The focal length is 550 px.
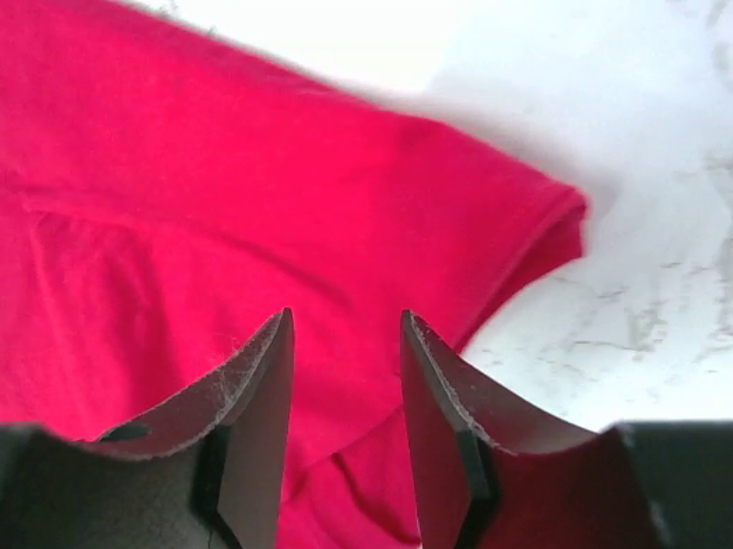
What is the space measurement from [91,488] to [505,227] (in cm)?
17.5

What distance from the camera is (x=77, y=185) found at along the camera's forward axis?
0.262 m

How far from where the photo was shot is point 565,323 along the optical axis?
21.4 cm

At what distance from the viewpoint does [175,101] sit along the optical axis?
0.237m

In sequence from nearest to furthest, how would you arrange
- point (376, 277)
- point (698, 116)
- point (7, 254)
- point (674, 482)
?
point (674, 482) → point (698, 116) → point (376, 277) → point (7, 254)

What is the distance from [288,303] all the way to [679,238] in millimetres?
155

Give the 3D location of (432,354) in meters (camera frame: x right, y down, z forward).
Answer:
(0.014, 0.016, 0.114)

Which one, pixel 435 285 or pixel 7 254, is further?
pixel 7 254

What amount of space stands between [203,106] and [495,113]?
0.124 metres

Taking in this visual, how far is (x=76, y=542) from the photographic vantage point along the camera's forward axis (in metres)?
0.041

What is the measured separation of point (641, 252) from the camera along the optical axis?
0.201m

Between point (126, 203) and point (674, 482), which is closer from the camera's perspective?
point (674, 482)

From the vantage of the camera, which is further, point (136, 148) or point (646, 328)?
point (136, 148)

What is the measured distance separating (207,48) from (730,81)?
0.200 m

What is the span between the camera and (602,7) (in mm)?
189

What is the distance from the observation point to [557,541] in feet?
0.156

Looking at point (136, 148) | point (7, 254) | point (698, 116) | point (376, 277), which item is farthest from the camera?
point (7, 254)

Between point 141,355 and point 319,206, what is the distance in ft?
0.398

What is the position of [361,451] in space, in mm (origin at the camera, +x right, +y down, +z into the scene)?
(-2, 79, 246)

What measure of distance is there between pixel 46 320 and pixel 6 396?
6.1 centimetres

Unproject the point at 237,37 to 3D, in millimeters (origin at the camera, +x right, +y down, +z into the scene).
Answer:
(-56, -103, 231)

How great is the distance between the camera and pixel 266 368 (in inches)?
4.13

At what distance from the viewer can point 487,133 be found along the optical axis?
0.209 metres
